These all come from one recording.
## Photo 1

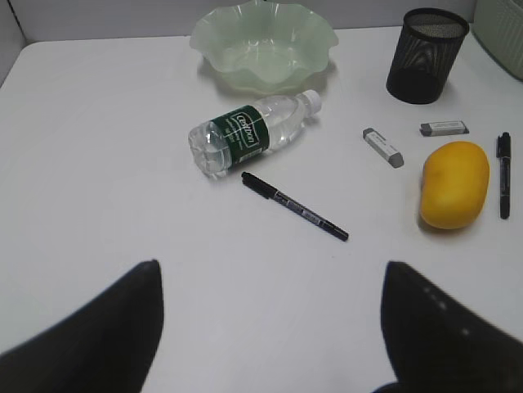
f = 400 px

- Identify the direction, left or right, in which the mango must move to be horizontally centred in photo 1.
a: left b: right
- a
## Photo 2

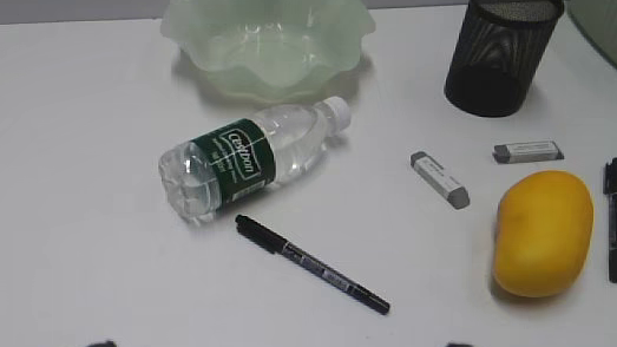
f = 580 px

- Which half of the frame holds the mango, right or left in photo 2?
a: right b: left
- a
